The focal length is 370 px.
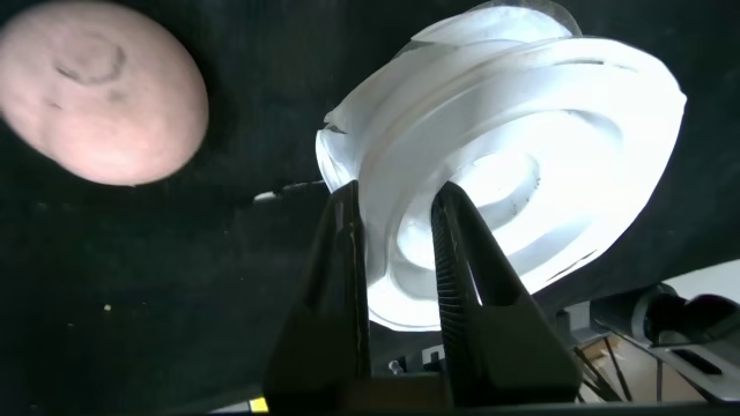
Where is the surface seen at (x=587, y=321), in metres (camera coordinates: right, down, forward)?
(0.319, 0.163, 0.524)

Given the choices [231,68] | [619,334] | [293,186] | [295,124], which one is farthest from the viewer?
[619,334]

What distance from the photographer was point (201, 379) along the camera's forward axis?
0.985 ft

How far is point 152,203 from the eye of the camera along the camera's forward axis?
7.81 inches

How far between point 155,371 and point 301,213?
17.2 centimetres

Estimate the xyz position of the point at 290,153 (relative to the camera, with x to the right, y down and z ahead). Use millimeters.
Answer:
(-40, -30, 210)

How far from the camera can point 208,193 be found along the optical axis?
0.207 meters

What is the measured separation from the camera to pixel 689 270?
0.487 meters

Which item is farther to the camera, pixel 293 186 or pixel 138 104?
pixel 293 186

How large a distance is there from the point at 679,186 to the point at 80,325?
0.515 m

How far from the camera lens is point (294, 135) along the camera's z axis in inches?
8.05

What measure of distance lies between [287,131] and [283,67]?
34 mm

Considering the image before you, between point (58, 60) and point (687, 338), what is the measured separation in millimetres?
579

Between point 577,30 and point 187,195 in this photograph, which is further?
point 577,30

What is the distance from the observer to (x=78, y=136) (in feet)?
0.406

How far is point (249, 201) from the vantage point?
218 millimetres

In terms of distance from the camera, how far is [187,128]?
142 mm

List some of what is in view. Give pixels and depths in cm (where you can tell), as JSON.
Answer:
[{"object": "round white dish", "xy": [532, 184]}, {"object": "pinkish-mauve bun", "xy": [100, 94], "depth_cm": 12.1}]
